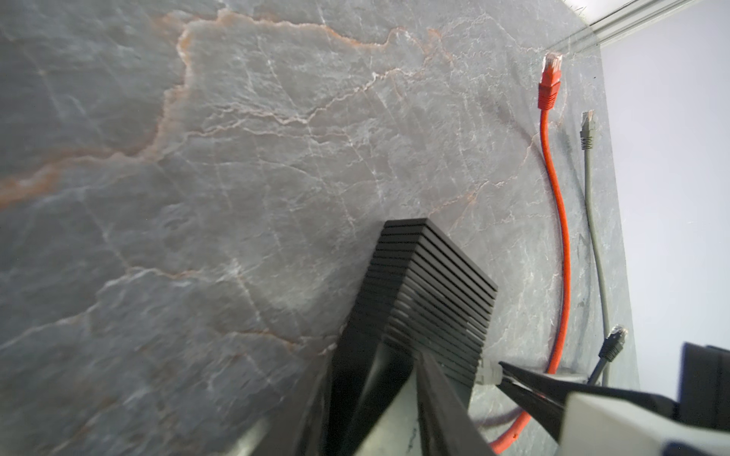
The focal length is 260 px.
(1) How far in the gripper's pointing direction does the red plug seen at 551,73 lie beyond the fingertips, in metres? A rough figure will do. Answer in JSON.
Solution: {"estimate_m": 0.18}
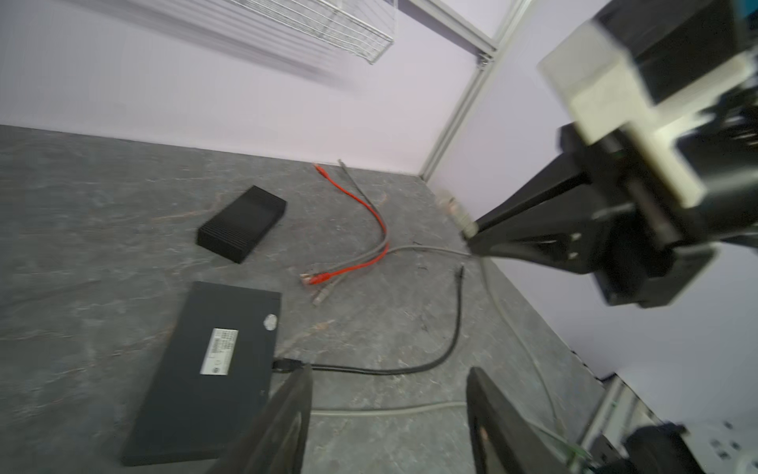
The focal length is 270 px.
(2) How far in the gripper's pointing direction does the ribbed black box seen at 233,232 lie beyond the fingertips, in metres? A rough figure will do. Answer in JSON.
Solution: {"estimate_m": 0.28}
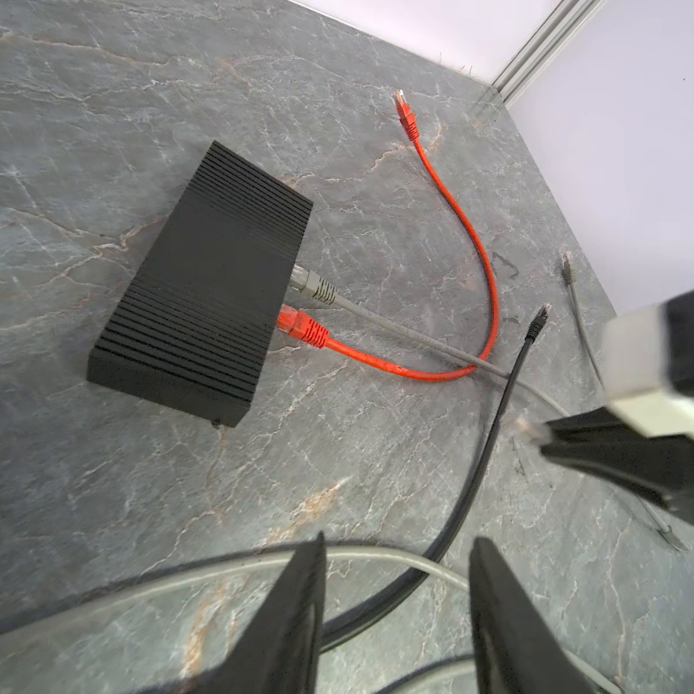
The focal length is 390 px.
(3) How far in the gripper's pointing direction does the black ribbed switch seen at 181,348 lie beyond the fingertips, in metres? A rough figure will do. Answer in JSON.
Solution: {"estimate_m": 0.09}
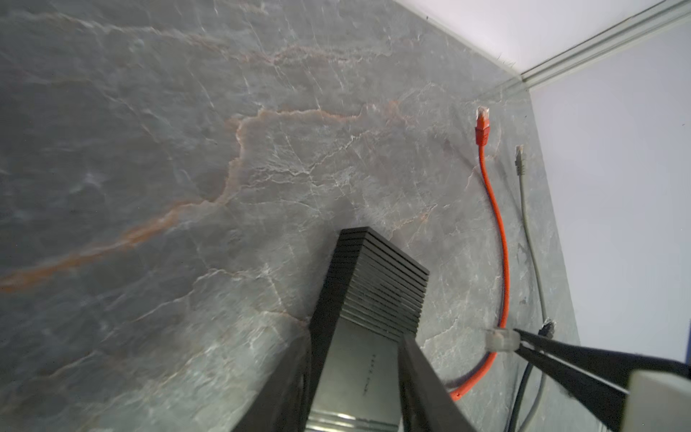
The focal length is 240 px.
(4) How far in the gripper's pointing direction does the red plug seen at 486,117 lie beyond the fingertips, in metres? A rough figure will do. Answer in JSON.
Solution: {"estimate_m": 0.22}
